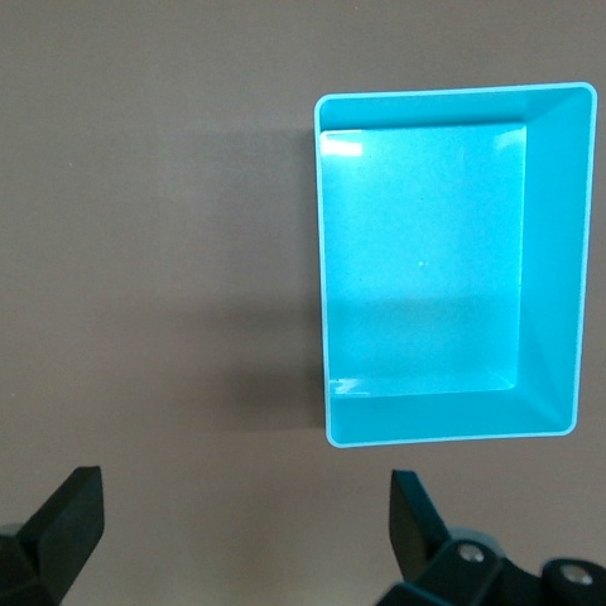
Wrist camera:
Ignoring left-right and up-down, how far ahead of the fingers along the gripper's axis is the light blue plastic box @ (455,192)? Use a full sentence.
The along-axis distance from the fingertips to the light blue plastic box @ (455,192) works out to 379 millimetres.
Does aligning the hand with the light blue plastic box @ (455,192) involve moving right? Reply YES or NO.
YES
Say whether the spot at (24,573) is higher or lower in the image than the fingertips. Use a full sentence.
In the image, the spot at (24,573) appears lower than the fingertips.
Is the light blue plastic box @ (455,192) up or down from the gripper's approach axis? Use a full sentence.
For pointing at the light blue plastic box @ (455,192), the required vertical shift in the gripper's frame is up.
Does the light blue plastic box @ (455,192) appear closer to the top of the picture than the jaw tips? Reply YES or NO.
YES.
